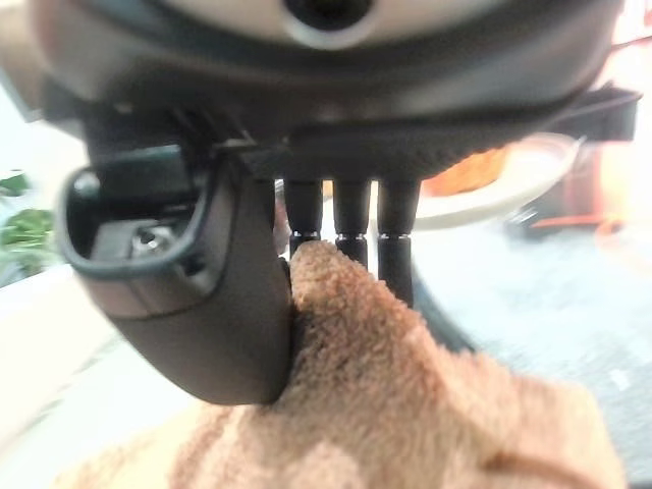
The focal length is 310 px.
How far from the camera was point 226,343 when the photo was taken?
0.07m

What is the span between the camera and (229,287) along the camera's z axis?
0.06 m

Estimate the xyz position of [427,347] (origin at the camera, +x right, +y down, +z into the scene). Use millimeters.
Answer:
(31, 28, 93)

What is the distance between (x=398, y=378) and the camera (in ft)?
0.29

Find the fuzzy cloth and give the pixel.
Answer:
(406, 409)

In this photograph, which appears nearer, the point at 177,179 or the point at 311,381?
the point at 177,179

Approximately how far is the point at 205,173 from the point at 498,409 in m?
0.10

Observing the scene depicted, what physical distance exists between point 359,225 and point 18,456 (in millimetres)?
281

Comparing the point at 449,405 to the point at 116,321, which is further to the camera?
the point at 449,405

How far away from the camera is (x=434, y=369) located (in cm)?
8.9

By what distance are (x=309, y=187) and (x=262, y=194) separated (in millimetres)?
52

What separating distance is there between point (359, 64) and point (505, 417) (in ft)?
0.31

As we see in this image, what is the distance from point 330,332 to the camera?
3.63 inches

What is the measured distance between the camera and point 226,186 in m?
0.06

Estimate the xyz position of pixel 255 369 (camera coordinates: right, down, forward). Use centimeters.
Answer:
(-1.8, 3.0, 7.9)

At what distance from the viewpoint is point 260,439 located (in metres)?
0.09

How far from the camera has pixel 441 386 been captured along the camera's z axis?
0.09 m

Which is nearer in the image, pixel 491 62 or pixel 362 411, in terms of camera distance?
pixel 491 62
